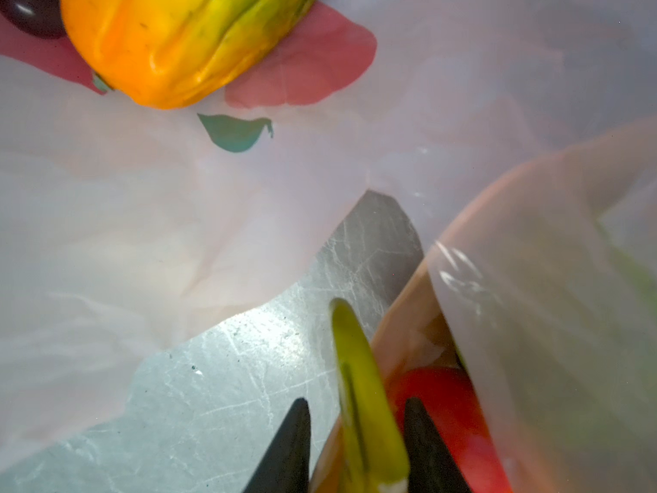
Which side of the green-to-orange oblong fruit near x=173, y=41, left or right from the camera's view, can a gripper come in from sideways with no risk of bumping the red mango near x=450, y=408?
left
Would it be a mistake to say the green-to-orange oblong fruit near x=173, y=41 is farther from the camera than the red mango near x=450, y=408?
yes
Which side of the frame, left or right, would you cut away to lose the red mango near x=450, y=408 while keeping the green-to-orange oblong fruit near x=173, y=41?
right
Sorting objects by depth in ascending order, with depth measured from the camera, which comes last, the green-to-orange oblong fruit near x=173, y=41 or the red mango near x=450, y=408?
the red mango
